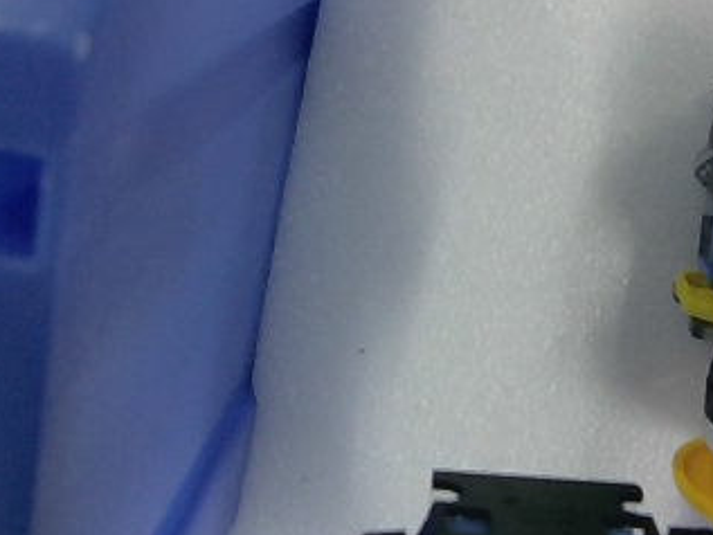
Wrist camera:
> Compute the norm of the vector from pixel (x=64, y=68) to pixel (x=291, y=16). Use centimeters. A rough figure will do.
9
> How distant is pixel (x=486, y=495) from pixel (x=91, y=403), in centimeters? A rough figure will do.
6
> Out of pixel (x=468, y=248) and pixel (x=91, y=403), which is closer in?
pixel (x=91, y=403)
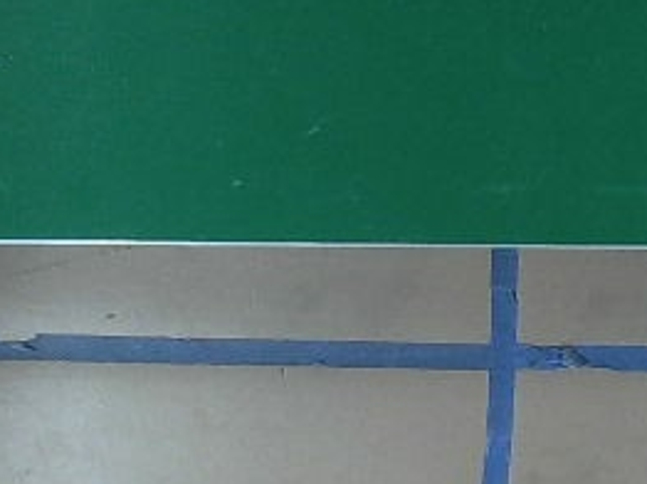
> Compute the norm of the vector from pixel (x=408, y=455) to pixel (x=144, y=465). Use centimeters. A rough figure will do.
10
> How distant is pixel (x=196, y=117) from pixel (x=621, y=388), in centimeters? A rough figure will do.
19
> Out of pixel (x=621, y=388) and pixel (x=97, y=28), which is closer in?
pixel (x=97, y=28)
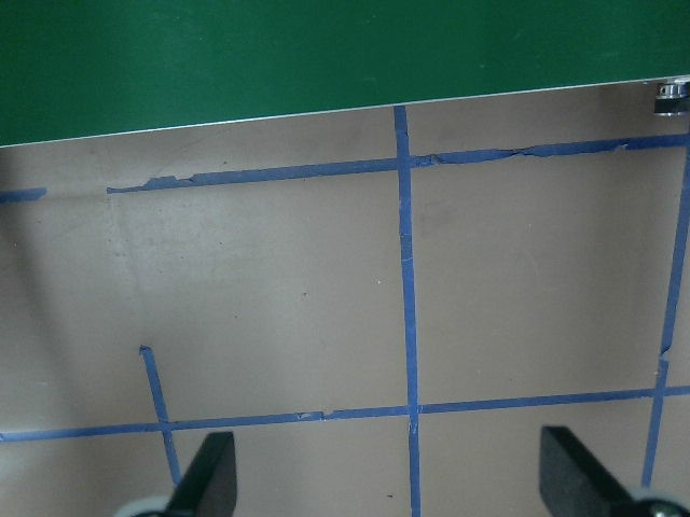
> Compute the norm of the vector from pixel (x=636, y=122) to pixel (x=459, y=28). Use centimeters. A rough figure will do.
19
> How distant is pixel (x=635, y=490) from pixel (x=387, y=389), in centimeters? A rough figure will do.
29
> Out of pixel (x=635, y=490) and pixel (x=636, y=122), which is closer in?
pixel (x=636, y=122)
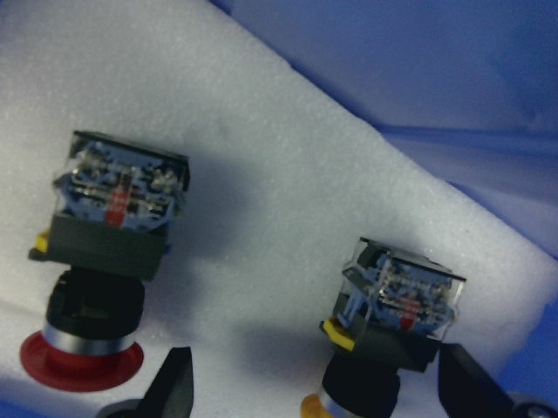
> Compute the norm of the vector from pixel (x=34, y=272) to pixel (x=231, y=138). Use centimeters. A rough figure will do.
9
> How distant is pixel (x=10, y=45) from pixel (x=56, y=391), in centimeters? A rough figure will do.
13
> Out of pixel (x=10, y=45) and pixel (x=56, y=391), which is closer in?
pixel (x=10, y=45)
